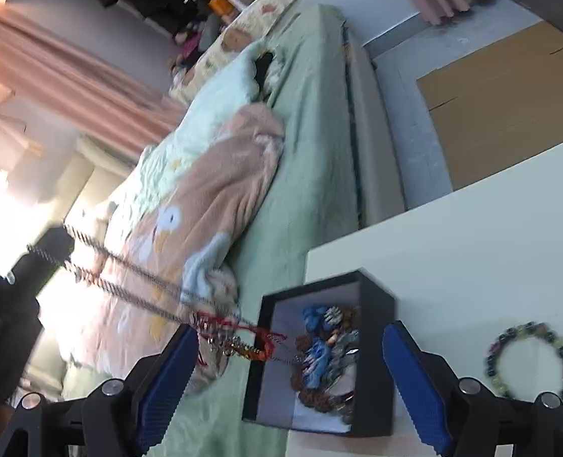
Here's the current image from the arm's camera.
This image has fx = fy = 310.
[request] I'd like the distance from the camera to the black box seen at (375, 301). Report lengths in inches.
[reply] 8
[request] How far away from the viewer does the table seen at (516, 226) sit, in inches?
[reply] 7
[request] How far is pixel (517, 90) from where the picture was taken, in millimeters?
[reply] 698
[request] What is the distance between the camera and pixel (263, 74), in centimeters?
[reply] 84
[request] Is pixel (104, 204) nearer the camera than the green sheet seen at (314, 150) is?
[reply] no
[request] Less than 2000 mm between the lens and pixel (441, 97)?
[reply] yes
